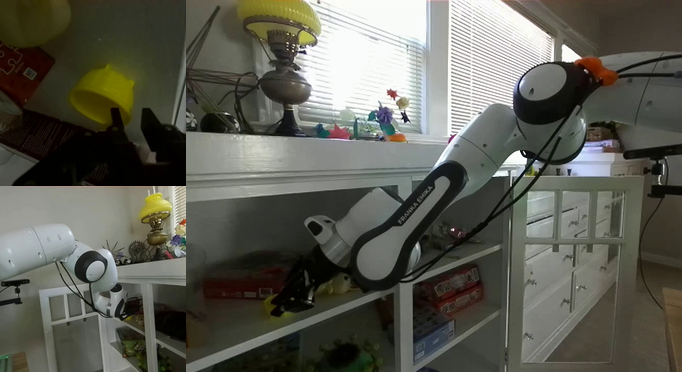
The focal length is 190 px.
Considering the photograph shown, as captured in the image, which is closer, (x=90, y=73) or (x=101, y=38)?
(x=101, y=38)

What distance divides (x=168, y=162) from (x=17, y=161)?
40.5 centimetres

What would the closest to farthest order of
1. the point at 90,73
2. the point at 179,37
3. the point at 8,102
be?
1. the point at 179,37
2. the point at 90,73
3. the point at 8,102

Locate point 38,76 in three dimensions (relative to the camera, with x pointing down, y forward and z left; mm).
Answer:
(-15, 181, 52)

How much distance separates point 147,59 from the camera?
13.8 centimetres

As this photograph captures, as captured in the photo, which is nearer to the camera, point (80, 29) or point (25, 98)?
point (80, 29)

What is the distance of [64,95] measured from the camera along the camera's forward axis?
0.253 meters

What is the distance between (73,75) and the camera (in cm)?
20.1

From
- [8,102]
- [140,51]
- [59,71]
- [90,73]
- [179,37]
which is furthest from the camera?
[59,71]

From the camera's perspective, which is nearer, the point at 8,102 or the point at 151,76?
the point at 151,76

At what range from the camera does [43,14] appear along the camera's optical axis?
8.6 cm

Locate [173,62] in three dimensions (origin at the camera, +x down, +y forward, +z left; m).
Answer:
(-0.021, 0.131, -0.056)

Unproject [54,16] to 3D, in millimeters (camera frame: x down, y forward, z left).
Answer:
(-37, 91, 18)

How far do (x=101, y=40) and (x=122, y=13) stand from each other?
0.098 feet

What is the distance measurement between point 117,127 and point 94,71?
57 millimetres

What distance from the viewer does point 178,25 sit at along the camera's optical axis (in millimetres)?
106

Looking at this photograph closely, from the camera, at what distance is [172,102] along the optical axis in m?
0.167

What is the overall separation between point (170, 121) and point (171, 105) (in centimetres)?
3.0

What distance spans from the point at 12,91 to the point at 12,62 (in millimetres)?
26

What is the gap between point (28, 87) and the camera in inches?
6.86

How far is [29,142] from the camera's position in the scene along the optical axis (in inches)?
13.46

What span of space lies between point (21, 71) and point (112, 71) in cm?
8.2

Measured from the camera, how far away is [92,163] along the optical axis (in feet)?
0.394
